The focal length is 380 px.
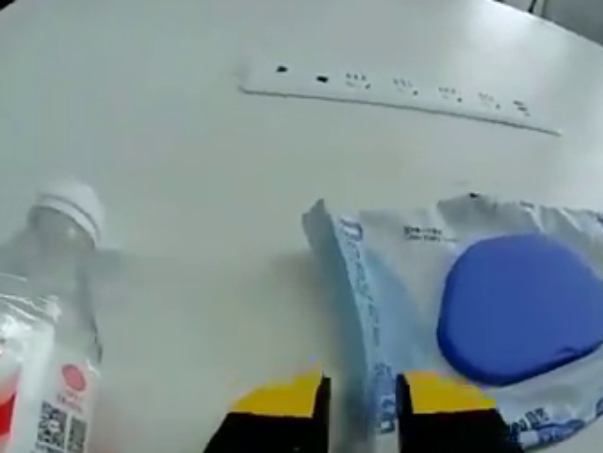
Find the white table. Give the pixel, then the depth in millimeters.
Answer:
(174,124), 227 millimeters

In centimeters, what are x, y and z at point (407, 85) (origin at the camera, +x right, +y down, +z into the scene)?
(8.8, -12.1, 29.9)

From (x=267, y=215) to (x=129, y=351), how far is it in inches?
3.65

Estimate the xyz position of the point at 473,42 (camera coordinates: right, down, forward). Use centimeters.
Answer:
(22.1, -24.6, 42.1)

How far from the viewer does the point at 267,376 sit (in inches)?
5.32

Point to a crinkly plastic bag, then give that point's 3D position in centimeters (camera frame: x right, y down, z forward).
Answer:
(399,273), at (4.1, 2.0, 15.5)

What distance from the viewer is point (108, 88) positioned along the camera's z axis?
0.249 metres

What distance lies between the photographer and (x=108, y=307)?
143 mm

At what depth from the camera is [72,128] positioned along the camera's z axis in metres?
0.216

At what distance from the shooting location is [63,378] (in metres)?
0.089

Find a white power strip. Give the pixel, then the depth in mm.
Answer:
(396, 94), 284 mm

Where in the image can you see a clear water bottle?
(13, 394)

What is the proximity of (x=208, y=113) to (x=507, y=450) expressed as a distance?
0.239 m

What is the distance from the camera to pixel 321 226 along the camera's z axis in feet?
0.514

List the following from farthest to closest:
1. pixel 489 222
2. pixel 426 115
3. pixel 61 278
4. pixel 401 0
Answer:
1. pixel 401 0
2. pixel 426 115
3. pixel 489 222
4. pixel 61 278

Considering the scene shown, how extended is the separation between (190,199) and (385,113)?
15.6cm

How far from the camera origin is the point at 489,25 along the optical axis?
509 mm

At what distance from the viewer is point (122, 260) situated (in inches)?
6.30

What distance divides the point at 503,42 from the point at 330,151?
0.433 metres

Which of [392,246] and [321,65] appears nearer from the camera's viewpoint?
[392,246]

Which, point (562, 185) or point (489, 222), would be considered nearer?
point (489, 222)
